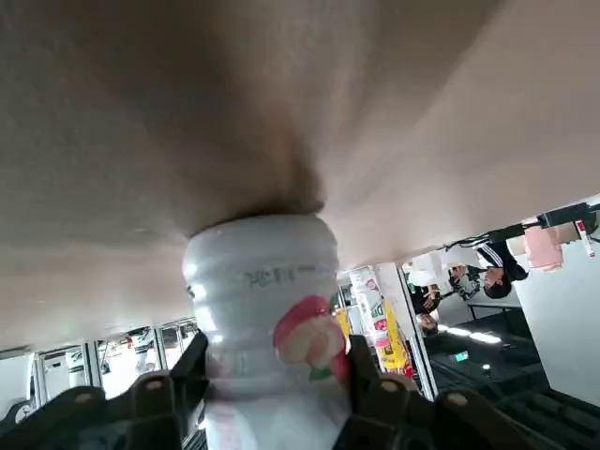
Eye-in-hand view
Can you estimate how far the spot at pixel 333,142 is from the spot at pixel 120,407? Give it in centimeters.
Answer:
9.4 cm
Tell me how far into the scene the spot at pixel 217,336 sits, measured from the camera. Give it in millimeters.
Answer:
Around 117 mm.
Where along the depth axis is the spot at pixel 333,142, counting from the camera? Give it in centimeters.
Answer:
Roughly 8.4 cm from the viewpoint.
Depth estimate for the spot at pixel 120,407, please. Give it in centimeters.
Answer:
That's 10.3 cm.
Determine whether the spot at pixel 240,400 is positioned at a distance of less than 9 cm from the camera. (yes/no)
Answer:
no
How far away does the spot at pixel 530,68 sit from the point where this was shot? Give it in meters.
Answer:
0.071 m, roughly.
